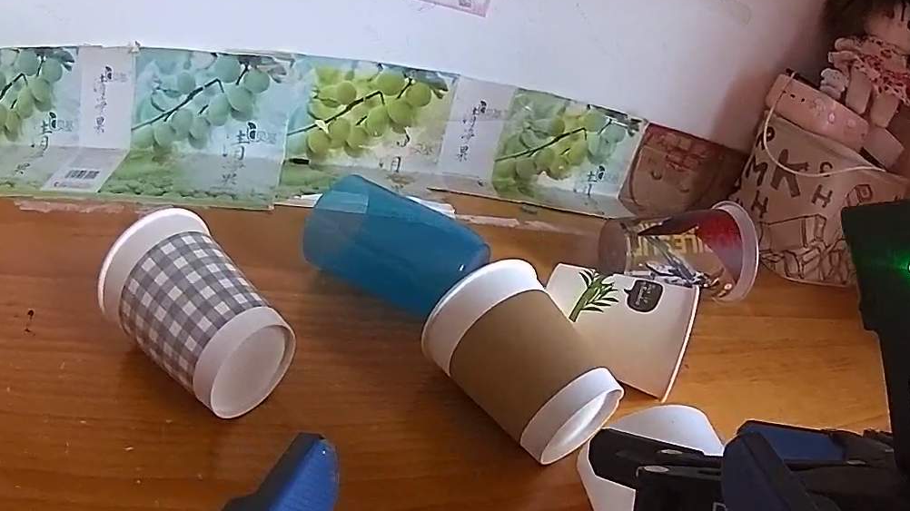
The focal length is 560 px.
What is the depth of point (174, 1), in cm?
36.1
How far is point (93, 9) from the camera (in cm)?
33.1
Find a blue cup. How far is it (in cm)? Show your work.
Location: (373, 238)
Edge pixels: (372, 293), (415, 202)
Size in the image = sqrt((415 - 372)^2 + (293 - 202)^2) = 101 px
Physical size ≈ 6.1 cm
Distance from the camera = focal length * physical size / size in the image = 560 * 6.1 / 101 = 33.8 cm
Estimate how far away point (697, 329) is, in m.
0.428
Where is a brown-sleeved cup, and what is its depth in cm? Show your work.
Location: (499, 336)
Edge pixels: (479, 405), (567, 317)
Size in the image = sqrt((567 - 479)^2 + (405 - 317)^2) = 124 px
Physical size ≈ 5.8 cm
Distance from the camera = focal length * physical size / size in the image = 560 * 5.8 / 124 = 26.2 cm
